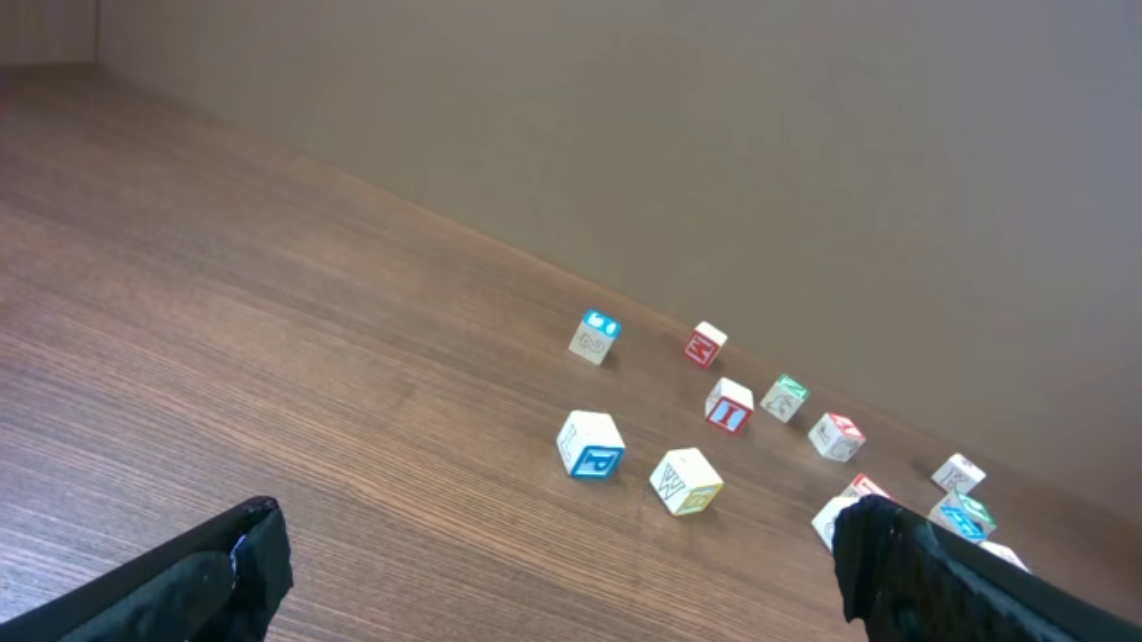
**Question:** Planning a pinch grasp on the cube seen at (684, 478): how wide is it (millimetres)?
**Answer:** 37mm

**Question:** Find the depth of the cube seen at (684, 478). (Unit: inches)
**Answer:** 14.5in

